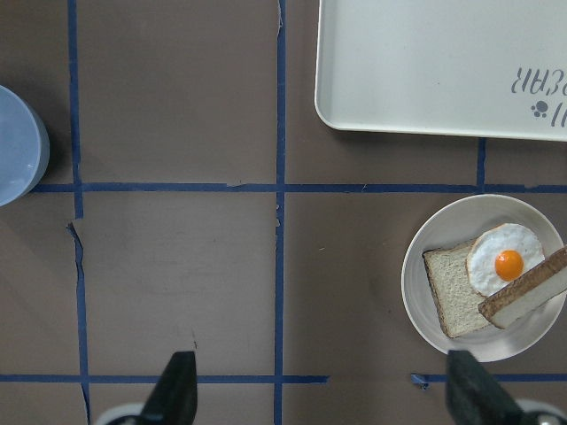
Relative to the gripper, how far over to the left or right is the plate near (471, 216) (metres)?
0.205 m to the right.
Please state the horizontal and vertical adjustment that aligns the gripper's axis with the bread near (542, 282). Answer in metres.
0.264 m to the right and 0.049 m down.
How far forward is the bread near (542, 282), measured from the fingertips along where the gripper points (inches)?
11.1 in.
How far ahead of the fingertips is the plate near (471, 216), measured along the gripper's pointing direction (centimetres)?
33.2 cm.
